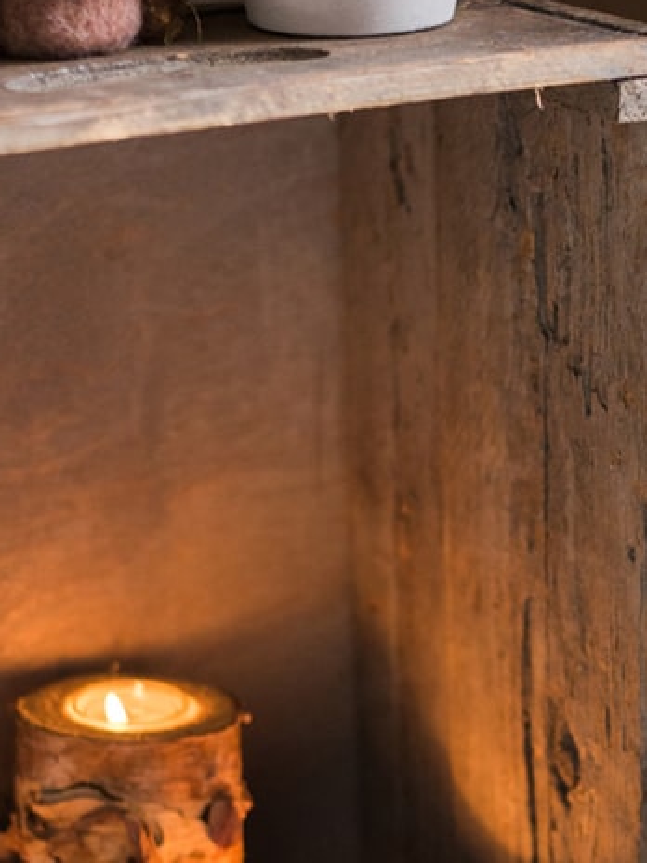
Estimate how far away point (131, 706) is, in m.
1.34
